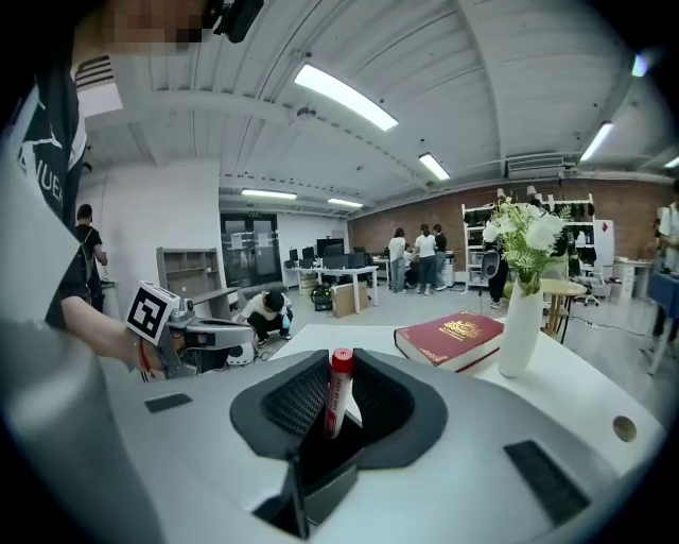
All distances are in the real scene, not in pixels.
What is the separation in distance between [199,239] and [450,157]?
185.67 inches

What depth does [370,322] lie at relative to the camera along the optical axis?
2.29 m

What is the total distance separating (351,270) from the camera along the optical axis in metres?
2.62

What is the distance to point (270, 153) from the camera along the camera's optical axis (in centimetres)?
226.0

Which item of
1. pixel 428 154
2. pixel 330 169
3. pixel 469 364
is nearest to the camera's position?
pixel 469 364

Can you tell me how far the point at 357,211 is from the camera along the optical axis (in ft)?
18.65

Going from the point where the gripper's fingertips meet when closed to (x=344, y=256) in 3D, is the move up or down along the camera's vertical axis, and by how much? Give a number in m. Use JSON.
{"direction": "up", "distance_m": 0.303}

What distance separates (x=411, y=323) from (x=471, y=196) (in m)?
3.68

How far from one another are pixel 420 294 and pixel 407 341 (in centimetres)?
344.1

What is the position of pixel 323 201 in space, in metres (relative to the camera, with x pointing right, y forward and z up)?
(-0.525, 4.822, 2.213)

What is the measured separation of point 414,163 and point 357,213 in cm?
303.9

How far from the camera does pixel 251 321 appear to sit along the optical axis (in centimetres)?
172.6

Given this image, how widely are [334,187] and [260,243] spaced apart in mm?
2944

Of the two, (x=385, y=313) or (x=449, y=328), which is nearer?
(x=449, y=328)

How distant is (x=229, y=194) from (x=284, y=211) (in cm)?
178.8

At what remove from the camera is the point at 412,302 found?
2943mm

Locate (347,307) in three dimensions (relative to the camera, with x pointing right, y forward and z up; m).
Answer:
(0.130, 2.626, -0.606)

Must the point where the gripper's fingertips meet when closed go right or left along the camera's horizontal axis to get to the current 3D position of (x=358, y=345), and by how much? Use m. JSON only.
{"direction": "right", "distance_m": 0.061}

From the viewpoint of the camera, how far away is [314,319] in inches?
102.44

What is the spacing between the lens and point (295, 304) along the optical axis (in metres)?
3.53

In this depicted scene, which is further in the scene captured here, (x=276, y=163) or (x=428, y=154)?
(x=276, y=163)

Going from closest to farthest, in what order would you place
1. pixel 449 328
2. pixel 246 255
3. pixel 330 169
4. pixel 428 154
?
pixel 449 328
pixel 428 154
pixel 330 169
pixel 246 255

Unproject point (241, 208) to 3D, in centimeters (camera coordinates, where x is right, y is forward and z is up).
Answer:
(-267.9, 381.5, 170.4)

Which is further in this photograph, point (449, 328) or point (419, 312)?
point (419, 312)

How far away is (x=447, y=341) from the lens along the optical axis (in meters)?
0.31

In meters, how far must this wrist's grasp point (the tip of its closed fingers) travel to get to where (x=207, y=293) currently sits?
2.34

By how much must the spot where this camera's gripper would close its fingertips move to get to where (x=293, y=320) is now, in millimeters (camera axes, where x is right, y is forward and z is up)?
(-782, 2505, -784)
